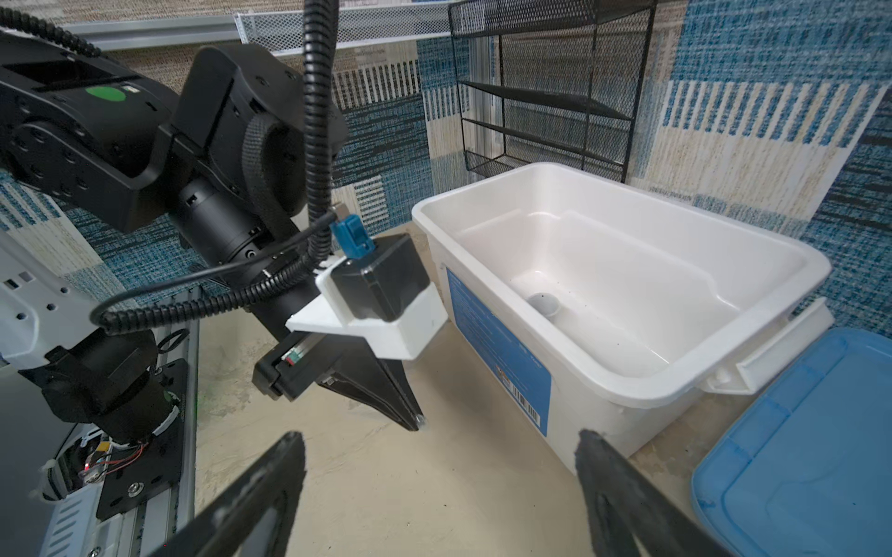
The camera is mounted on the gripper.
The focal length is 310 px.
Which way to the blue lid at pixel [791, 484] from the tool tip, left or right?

right

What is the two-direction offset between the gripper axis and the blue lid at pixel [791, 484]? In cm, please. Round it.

31 cm right, 19 cm down

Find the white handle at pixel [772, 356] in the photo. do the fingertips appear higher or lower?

lower

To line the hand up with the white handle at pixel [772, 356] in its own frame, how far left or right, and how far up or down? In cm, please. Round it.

20 cm right, 4 cm down

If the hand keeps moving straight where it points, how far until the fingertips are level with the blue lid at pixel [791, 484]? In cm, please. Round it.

about 10 cm

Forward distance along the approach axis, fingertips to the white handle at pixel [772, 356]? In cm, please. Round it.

about 8 cm

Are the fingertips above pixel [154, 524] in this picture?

yes

